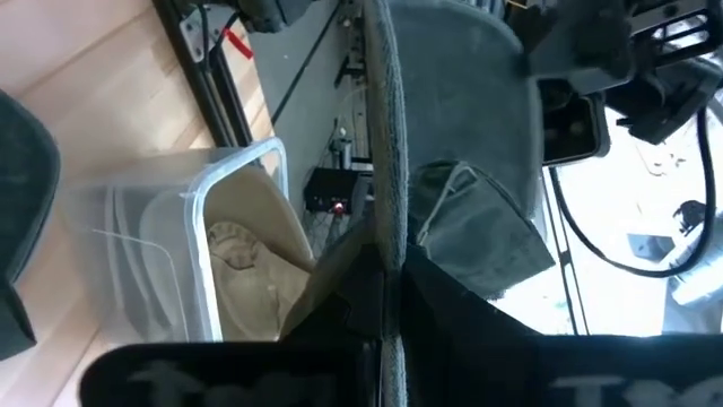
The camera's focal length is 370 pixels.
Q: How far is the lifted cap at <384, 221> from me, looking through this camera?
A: 9.5 cm
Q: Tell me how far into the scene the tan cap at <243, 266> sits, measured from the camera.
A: 42.3 cm
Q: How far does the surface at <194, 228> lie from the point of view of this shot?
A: 28.9 cm
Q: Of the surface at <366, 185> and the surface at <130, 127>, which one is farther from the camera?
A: the surface at <366, 185>
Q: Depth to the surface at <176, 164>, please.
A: 37.4 cm
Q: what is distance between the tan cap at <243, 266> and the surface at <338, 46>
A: 458.8 cm
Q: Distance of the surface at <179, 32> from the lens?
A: 42.8 cm
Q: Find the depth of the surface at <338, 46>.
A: 454.7 cm
